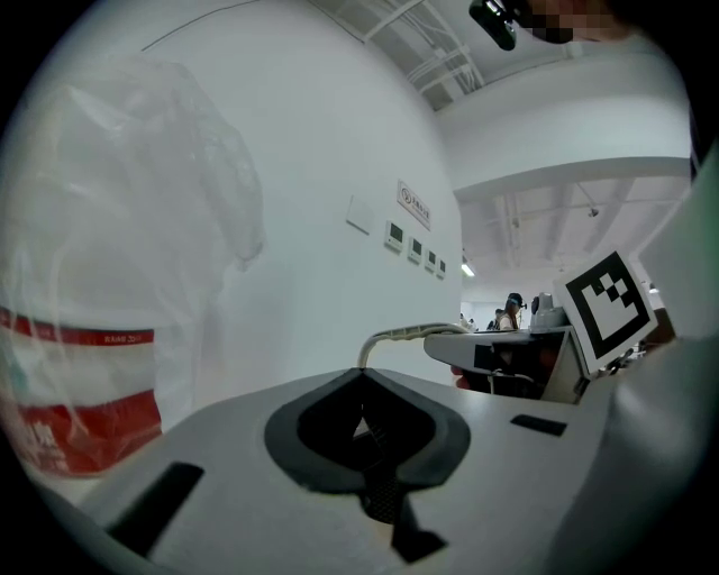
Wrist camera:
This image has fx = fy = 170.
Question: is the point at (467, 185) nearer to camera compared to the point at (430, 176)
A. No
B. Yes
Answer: A

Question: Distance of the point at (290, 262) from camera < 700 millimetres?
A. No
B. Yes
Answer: B

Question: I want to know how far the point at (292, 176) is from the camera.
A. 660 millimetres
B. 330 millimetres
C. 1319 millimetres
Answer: B

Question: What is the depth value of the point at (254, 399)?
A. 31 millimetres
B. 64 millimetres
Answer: B

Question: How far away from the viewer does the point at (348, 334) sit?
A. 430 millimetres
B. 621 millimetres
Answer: A

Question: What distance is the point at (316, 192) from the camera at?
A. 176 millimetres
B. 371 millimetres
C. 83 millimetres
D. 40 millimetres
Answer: B

